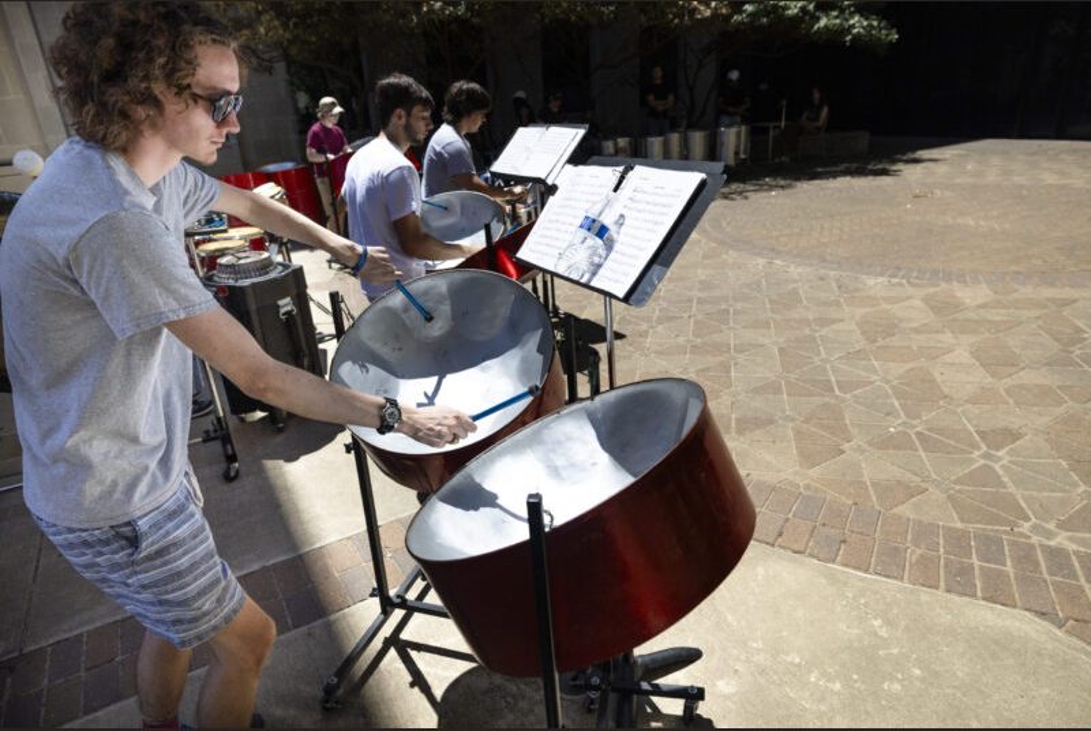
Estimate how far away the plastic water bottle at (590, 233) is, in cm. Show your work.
Endpoints: (620, 194), (568, 279)
Actual size ≈ 19.8 cm
Size in pixels = sqrt((620 - 568)^2 + (279 - 194)^2) = 100 px
Focal length ≈ 700 px
Depth = focal length * actual size / size in pixels = 700 * 19.8 / 100 = 138.6 cm
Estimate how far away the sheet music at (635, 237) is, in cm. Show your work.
Endpoints: (517, 257), (707, 177)
Actual size ≈ 40.0 cm
Size in pixels = sqrt((707 - 517)^2 + (257 - 177)^2) = 206 px
Depth = focal length * actual size / size in pixels = 700 * 40.0 / 206 = 135.9 cm
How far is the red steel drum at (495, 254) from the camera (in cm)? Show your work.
Endpoints: (456, 267), (534, 222)
Actual size ≈ 30.1 cm
Size in pixels = sqrt((534 - 456)^2 + (267 - 222)^2) = 90 px
Depth = focal length * actual size / size in pixels = 700 * 30.1 / 90 = 234.1 cm
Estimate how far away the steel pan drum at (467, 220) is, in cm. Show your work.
Endpoints: (420, 220), (504, 214)
Actual size ≈ 30.8 cm
Size in pixels = sqrt((504 - 420)^2 + (220 - 214)^2) = 84 px
Depth = focal length * actual size / size in pixels = 700 * 30.8 / 84 = 256.7 cm
